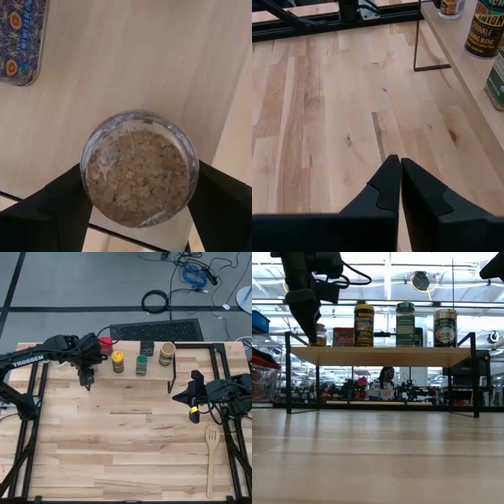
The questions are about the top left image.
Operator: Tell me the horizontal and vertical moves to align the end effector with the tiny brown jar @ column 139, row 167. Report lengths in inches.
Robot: Left: 0.2 in, then up: 0.7 in.
